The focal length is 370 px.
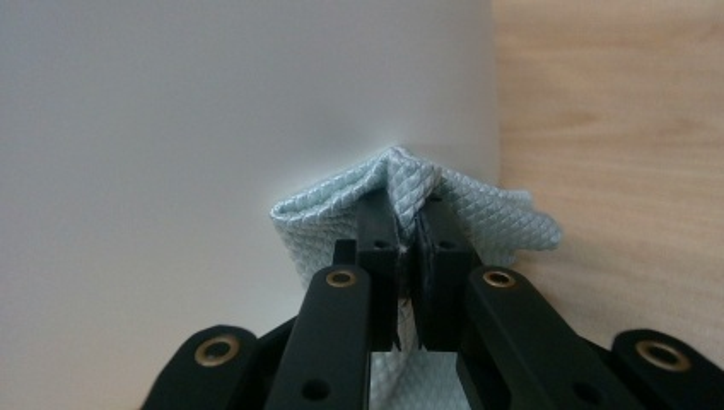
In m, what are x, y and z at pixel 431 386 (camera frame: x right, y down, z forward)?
(0.018, 0.048, 0.097)

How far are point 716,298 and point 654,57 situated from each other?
0.398ft

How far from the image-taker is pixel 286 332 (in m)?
0.069

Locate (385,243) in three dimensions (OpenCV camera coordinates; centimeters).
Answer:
(0.5, 0.8, 7.9)

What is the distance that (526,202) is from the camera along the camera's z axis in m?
0.118

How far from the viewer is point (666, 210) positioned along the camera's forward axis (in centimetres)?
13.3

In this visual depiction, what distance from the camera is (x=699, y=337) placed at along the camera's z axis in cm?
11.0

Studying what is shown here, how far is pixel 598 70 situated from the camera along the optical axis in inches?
7.23

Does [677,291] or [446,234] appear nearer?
[446,234]

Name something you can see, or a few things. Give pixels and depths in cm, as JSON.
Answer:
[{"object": "pale blue cloth", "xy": [478, 212], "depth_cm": 10.9}]

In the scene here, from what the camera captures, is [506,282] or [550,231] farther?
[550,231]

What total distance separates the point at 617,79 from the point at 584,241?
92mm

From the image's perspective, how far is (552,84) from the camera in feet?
0.620

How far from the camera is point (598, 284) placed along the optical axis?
5.02 inches

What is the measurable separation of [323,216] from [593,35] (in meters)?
0.193

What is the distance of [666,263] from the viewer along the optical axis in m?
0.124

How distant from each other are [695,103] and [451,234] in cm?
14.9

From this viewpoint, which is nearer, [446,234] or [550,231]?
[446,234]
